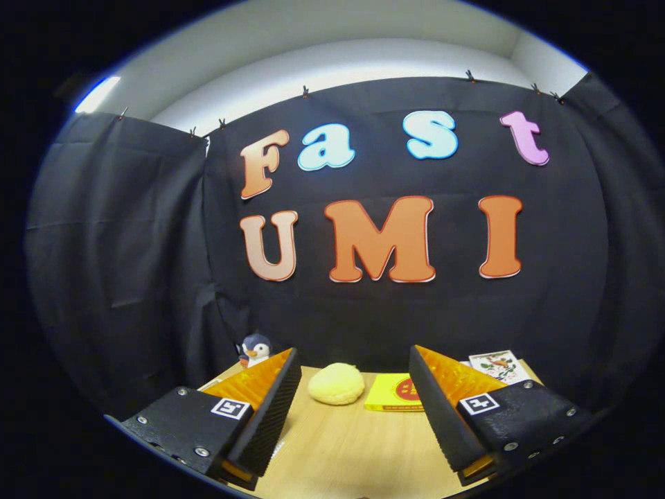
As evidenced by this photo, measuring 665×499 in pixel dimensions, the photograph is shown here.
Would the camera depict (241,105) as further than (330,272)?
Yes

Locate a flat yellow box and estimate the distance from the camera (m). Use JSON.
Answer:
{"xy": [393, 394], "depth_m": 0.485}

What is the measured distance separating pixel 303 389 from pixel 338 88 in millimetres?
1367

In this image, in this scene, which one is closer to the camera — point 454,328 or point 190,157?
point 454,328

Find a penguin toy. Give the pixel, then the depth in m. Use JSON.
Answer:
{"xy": [253, 349], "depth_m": 0.630}

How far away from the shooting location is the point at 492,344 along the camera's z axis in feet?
1.85

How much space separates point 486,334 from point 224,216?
4.124 feet

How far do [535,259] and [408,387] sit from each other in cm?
61.6

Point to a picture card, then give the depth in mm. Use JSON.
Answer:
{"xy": [500, 364], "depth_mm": 436}

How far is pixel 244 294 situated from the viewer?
3.353ft

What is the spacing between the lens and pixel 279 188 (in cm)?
89.5

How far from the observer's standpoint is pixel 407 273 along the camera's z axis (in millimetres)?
691

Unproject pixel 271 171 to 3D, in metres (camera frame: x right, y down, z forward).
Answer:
(-0.272, -0.388, 0.915)

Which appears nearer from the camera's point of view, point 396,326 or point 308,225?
point 396,326

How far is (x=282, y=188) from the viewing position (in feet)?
2.91

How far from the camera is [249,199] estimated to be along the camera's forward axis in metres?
0.97

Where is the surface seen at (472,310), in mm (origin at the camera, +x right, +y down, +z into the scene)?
(446, 222, 605)

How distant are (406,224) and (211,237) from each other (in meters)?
0.96

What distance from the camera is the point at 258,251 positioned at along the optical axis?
3.101 ft

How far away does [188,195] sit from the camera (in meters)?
1.04
